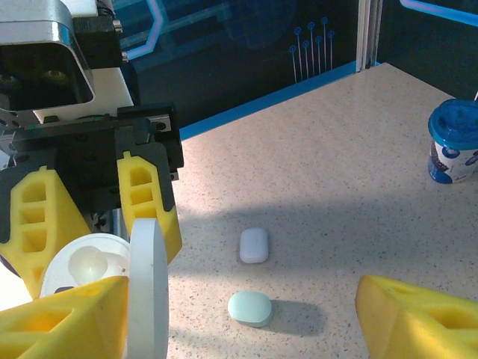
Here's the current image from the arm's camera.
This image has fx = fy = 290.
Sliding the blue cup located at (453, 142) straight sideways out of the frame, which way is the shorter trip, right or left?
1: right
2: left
1: right
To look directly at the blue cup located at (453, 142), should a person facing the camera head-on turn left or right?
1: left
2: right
1: left
